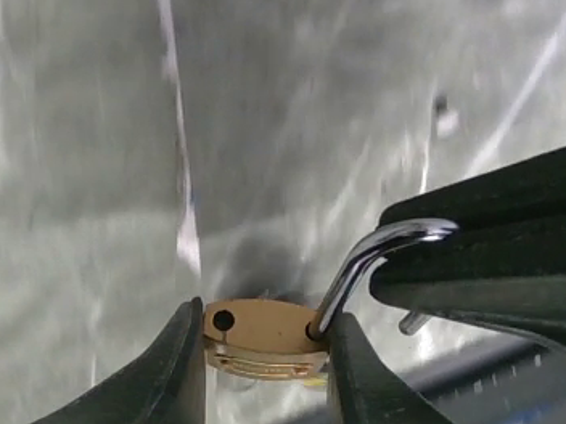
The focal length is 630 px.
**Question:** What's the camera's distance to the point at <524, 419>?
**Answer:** 385 millimeters

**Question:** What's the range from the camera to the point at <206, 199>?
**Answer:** 177 millimeters

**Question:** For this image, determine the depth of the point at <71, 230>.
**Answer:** 164 millimeters

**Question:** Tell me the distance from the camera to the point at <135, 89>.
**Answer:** 148 millimeters

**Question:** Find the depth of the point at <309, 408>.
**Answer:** 271 millimeters

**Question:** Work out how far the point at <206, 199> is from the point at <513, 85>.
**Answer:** 105 millimeters

